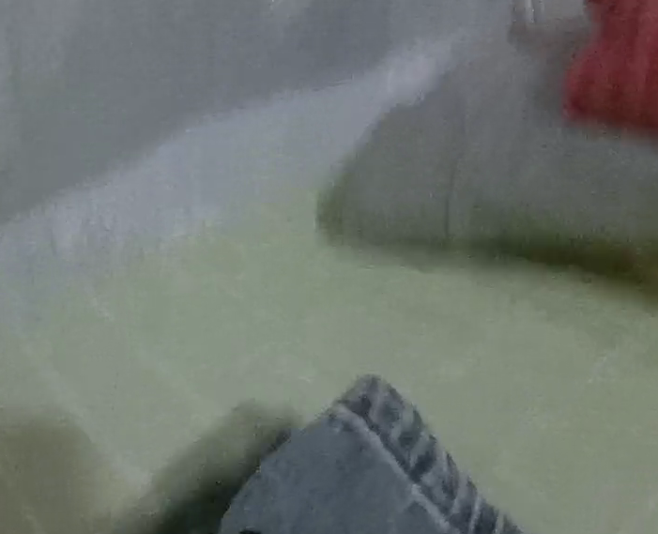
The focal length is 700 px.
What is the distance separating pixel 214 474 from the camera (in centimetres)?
21.8

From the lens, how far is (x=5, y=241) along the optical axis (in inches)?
12.77

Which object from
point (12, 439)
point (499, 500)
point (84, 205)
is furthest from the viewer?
point (84, 205)

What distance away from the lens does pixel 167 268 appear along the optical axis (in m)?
0.336

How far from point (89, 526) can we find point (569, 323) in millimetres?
194

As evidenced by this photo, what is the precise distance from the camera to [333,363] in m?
0.262

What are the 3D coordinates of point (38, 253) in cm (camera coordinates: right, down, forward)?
(-14.4, -0.9, 33.2)

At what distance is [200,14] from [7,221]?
0.147 meters

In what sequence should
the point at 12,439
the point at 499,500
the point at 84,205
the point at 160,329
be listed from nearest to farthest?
the point at 499,500
the point at 12,439
the point at 160,329
the point at 84,205

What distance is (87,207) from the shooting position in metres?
0.349

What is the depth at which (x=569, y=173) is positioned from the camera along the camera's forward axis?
269 millimetres

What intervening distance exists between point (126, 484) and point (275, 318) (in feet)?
0.328

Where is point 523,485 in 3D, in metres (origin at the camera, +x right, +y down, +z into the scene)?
(0.061, 0.064, 0.201)

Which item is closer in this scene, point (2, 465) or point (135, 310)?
point (2, 465)

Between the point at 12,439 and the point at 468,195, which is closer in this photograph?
the point at 12,439

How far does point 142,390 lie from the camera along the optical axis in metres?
0.258

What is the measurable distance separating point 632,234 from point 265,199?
20.4cm

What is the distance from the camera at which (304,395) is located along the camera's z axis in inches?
9.77

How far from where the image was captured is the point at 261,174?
1.310 ft

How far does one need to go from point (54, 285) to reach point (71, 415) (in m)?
0.099

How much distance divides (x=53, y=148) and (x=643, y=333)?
27.7 cm

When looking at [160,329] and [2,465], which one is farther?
[160,329]

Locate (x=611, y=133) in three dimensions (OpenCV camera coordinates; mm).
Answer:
(112, -55, 261)
